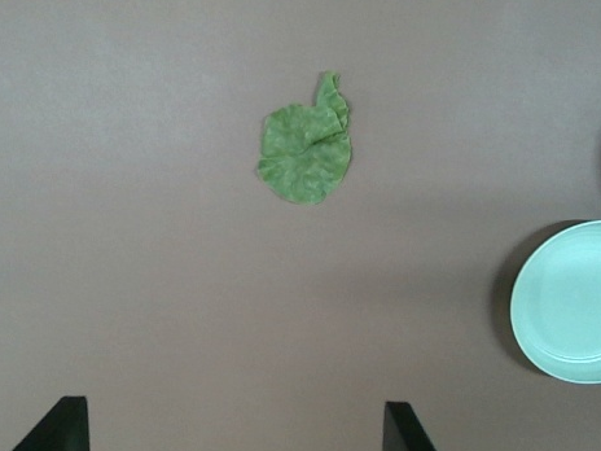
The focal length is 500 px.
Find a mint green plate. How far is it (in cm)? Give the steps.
Location: (596, 292)
Endpoints: (594, 222), (594, 382)
Size in pixels = 382 - 222 = 160 px
Actual size: about 19.5 cm
Distance = focal length * actual size / size in pixels = 500 * 19.5 / 160 = 60.9 cm
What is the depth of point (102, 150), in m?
0.593
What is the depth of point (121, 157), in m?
0.594
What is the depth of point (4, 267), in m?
0.622
